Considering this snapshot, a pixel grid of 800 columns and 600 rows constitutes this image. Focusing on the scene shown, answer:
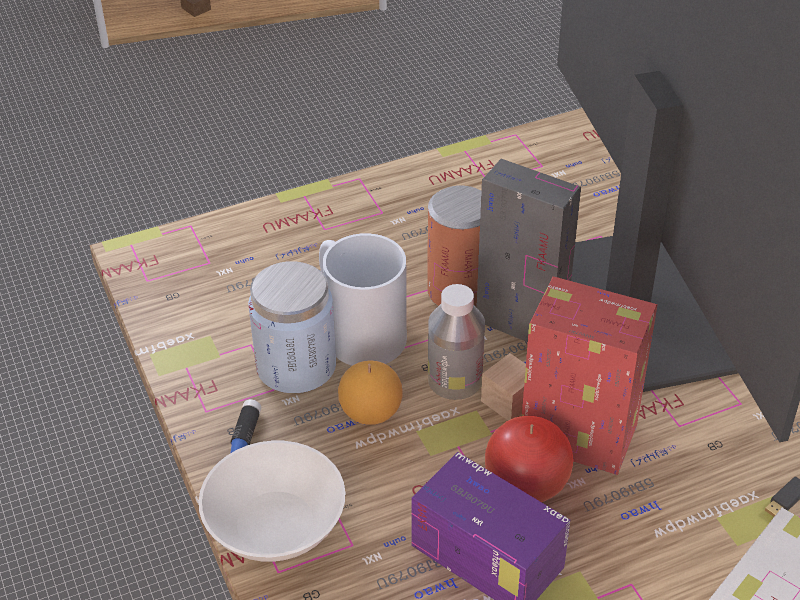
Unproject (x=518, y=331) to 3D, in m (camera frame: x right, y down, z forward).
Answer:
(0.120, 0.032, 1.372)

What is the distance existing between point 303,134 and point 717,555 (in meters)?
1.64

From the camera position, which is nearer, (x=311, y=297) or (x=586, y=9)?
(x=311, y=297)

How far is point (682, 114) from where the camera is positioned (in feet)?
3.95

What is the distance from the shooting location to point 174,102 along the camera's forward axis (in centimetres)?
273.4

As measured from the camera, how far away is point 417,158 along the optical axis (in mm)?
1596

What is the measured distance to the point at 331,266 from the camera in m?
1.33

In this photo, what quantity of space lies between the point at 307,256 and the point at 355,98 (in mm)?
1316

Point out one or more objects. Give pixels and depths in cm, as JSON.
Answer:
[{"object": "marker", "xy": [245, 424], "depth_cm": 127.6}, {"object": "mug", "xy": [366, 310], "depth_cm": 129.7}]

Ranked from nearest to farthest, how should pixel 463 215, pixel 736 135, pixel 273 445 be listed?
pixel 736 135 → pixel 273 445 → pixel 463 215

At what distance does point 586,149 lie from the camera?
1606 mm

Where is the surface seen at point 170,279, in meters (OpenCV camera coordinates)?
(-0.246, -0.022, 1.448)

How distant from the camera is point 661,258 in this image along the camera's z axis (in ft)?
4.76

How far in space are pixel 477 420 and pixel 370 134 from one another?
1427 millimetres

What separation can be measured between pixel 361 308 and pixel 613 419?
26.4 cm

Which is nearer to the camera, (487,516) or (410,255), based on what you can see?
(487,516)

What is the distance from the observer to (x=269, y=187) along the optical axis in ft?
8.32

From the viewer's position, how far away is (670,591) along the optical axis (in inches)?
45.62
